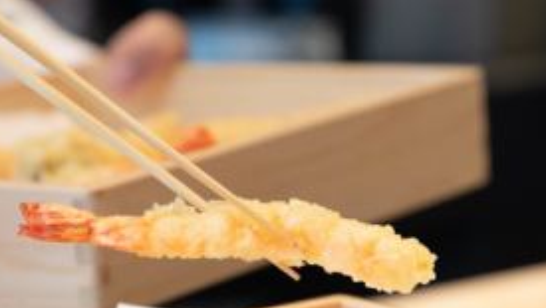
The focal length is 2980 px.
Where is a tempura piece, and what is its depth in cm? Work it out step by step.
Pixel: (247, 237)
Endpoints: (24, 217), (433, 257)
Apparent size = √((433 - 24)² + (257 - 217)²) = 411 px
True size ≈ 12.8 cm
Depth = focal length · true size / apparent size = 2980 · 12.8 / 411 = 92.8 cm
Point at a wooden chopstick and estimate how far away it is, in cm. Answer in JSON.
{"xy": [52, 62], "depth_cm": 97.2}
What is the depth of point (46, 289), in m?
1.053
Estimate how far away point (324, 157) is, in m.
1.171
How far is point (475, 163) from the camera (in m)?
1.273
